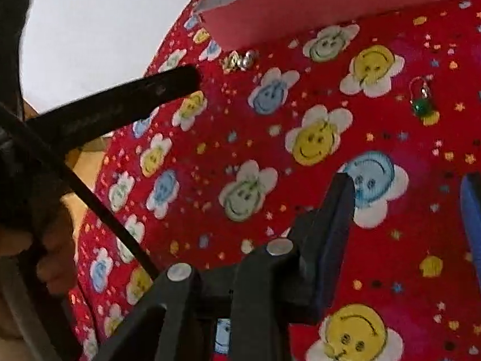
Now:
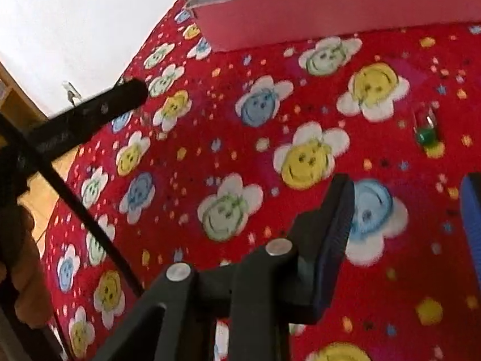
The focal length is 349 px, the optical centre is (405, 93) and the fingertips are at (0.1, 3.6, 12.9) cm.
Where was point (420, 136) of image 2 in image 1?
[417, 107]
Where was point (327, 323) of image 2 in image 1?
[339, 287]
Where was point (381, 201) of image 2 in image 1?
[384, 169]
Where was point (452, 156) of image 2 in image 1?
[447, 122]
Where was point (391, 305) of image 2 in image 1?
[397, 264]
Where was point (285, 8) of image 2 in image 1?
[286, 4]
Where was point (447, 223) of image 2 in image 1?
[444, 185]
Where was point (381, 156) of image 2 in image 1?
[381, 129]
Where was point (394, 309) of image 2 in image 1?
[399, 267]
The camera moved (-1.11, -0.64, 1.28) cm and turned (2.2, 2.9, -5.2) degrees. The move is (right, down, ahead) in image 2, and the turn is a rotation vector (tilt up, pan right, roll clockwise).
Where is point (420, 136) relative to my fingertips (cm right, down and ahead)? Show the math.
Match in image 1: (417, 107)
Lens distortion: small
With the camera's turn undone = (417, 107) rotated by (-2.2, -2.9, 5.2) degrees = (397, 121)
Parallax in x = 397 - 420 = -23 px
Pixels from centre = 397 - 405 = -8 px
Depth = (focal length * move right - pixels from centre * move ahead) / parallax = (349 * (-1.11) - (-8) * 1.28) / (-23) = (-387.39 - (-10.24)) / (-23) = -377.15 / (-23) = 16.4 cm
Right of the camera = (x - centre x) * depth / focal length = (420 - 405) * 16.4 / 349 = 0.7 cm
Down from the camera = (y - centre y) * depth / focal length = (136 - 93) * 16.4 / 349 = 2.0 cm
From the fingertips = (right, down, depth) - fingertips = (0.7, 2.0, 16.4) - (0.1, 3.6, 12.9) = (0.6, -1.6, 3.5) cm
Between the fingers? no
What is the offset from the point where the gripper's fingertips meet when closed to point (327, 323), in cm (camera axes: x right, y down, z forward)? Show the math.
Match in image 1: (339, 287)
Lens distortion: too large to triangulate
Depth ~ 11.1 cm
Right of the camera ~ -3.0 cm
Down from the camera ~ 8.9 cm
From the fingertips = (right, down, depth) - fingertips = (-3.0, 8.9, 11.1) - (0.1, 3.6, 12.9) = (-3.1, 5.3, -1.8) cm
Between the fingers? no
